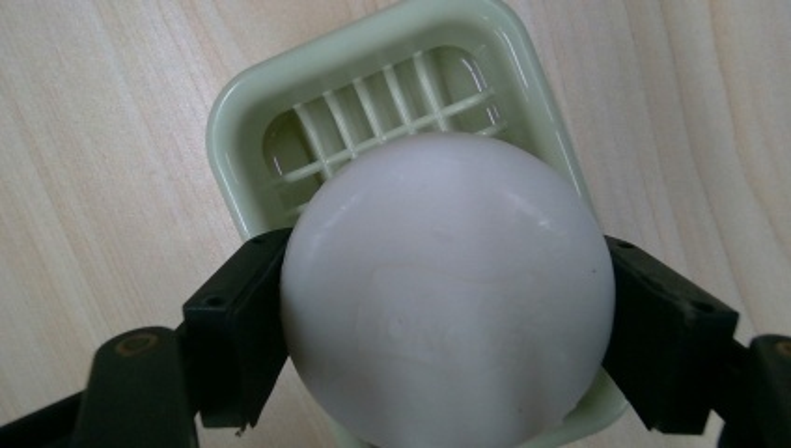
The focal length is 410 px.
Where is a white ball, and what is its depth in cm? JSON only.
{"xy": [448, 299], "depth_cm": 6.7}
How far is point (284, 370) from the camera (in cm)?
14.0
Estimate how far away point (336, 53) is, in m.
0.095
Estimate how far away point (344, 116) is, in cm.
10.8
